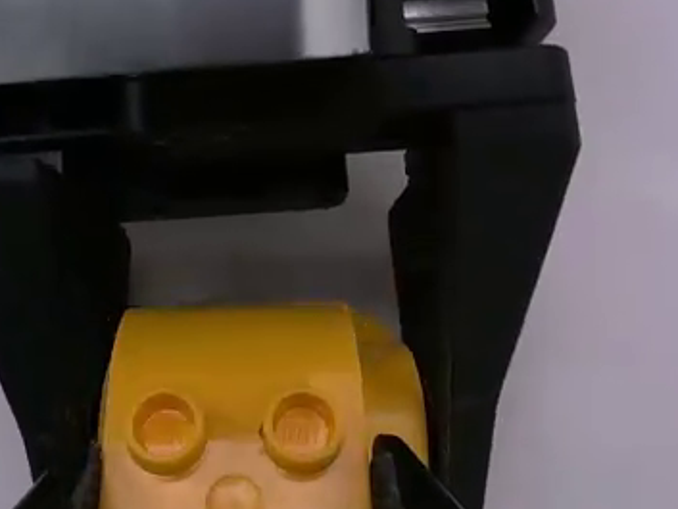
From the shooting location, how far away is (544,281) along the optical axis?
184mm

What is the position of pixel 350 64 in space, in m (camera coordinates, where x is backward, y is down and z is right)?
(-0.114, -0.029, 0.002)

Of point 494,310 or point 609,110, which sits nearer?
point 494,310

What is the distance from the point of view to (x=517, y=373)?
0.558 feet

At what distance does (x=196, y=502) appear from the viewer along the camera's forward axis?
91 millimetres

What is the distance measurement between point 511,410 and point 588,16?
0.448 ft

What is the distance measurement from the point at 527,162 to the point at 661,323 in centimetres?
8.2

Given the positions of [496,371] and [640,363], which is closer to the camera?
[496,371]

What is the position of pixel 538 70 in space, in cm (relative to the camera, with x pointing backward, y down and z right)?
(-11.5, -2.8, 2.9)

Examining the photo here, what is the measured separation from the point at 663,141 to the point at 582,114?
21 mm

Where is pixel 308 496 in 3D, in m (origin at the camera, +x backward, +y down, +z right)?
(-0.093, 0.029, -0.004)

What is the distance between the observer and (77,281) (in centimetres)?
11.8

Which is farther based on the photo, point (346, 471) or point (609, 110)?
point (609, 110)

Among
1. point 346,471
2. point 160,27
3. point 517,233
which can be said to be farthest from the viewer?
point 517,233

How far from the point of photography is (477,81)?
11.4 cm

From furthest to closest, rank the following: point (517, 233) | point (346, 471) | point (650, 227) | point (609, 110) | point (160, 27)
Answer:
point (609, 110)
point (650, 227)
point (517, 233)
point (346, 471)
point (160, 27)

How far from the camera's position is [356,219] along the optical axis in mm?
191

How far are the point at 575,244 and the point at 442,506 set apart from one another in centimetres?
12.6

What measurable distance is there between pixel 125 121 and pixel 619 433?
0.118 metres

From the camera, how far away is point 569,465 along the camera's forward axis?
0.159 metres

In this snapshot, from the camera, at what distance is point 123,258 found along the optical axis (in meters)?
0.166

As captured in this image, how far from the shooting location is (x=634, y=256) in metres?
0.190
